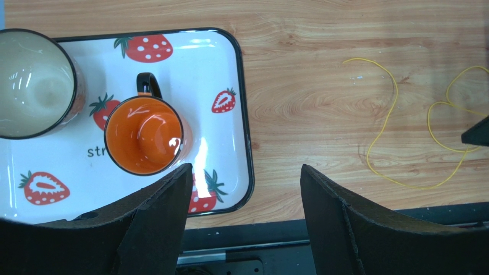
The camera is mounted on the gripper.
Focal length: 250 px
the strawberry-print tray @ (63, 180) from gripper fingertips ... 33.1 centimetres
the orange mug left-right relation to gripper ... left
